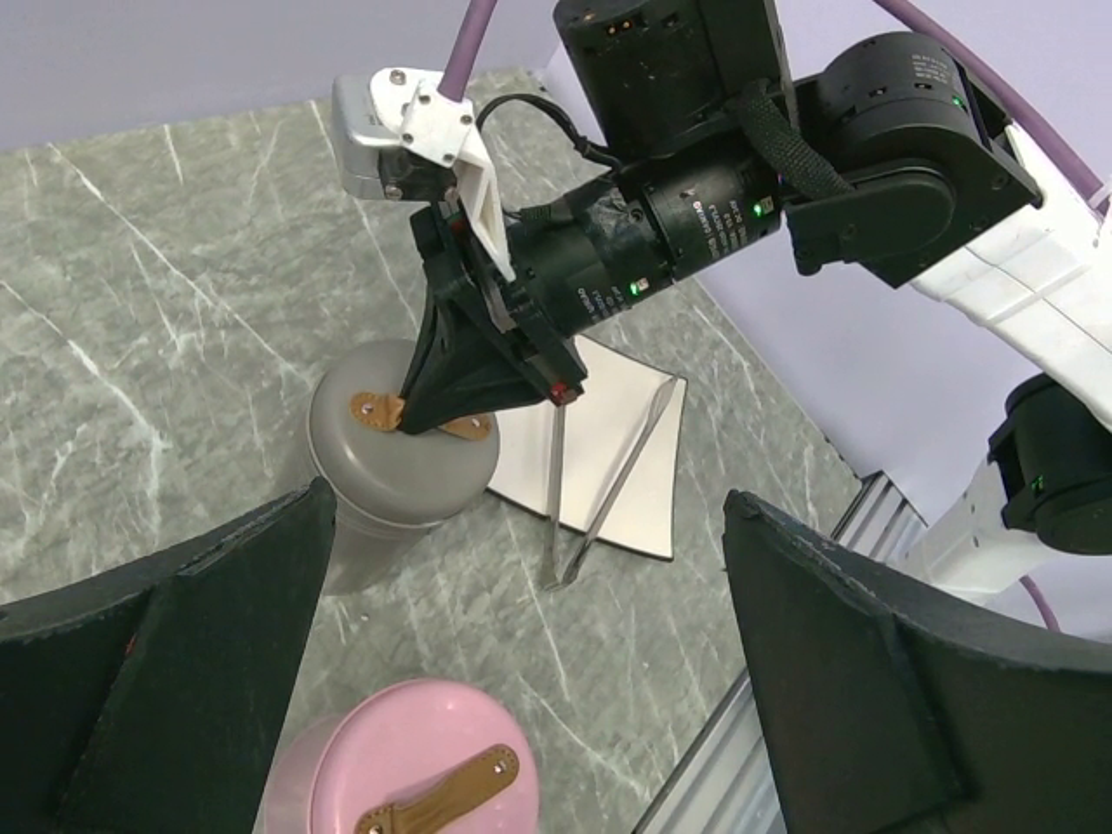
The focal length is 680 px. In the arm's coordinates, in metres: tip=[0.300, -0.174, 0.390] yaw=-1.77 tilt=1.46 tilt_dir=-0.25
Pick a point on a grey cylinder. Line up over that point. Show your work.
Grey cylinder: pixel (400, 485)
Where the gripper would land: (271, 724)
Error right in the picture ~ 0.017 m
Error up in the picture ~ 0.094 m
Picture right, in the arm's axes = (cos(yaw), sin(yaw)) = (cos(-1.77), sin(-1.77)) = (-0.198, -0.980)
Picture up, in the arm's axes = (-sin(yaw), cos(yaw)) = (0.980, -0.198)
Move = error right * picture right + error up * picture up = 0.017 * (-0.198, -0.980) + 0.094 * (0.980, -0.198) = (0.089, -0.035) m
Goal = tip + move = (0.300, -0.174) + (0.089, -0.035) = (0.389, -0.209) m
Length of the move = sqrt(0.089**2 + (-0.035)**2) = 0.096 m
Already lined up (within 0.02 m)? 0.096 >= 0.02, so no
